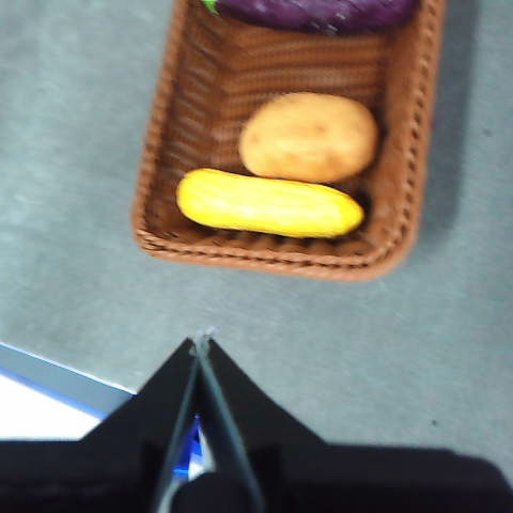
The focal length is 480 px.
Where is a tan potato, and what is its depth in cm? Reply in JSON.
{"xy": [305, 136], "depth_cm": 30.6}
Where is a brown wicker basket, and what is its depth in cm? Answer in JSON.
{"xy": [226, 64], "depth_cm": 39.7}
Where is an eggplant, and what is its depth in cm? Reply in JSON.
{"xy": [330, 16], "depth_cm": 32.0}
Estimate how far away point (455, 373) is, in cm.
31.2
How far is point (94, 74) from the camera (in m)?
0.47
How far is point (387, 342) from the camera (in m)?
0.33
